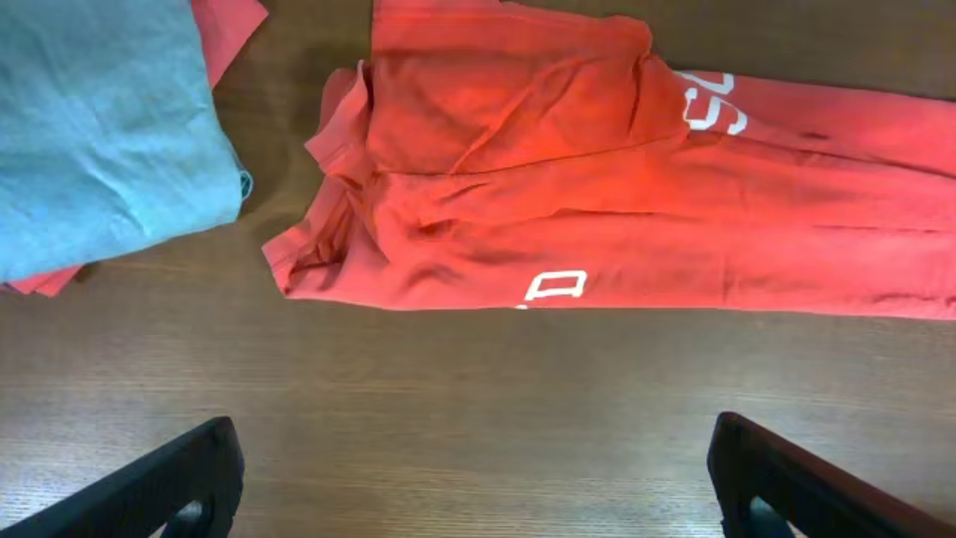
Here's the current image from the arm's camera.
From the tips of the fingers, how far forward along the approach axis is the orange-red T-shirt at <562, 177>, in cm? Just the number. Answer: 23.3
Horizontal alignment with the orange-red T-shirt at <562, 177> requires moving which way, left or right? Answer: right
